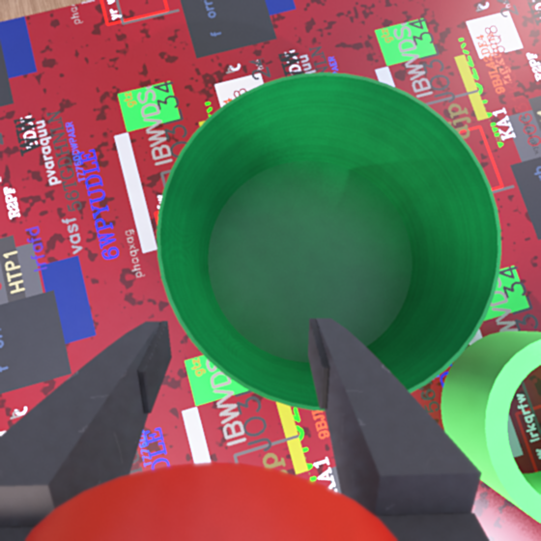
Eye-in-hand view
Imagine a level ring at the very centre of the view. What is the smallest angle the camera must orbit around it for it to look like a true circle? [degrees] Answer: 8°
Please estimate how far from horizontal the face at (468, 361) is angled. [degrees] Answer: 90°
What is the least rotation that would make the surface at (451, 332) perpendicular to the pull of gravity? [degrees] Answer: 83°
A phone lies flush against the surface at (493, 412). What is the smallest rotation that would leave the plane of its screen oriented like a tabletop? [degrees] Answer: 0°
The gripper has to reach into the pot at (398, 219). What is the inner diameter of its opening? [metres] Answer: 0.154 meters
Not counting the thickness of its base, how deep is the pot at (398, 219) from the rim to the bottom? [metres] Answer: 0.073 meters
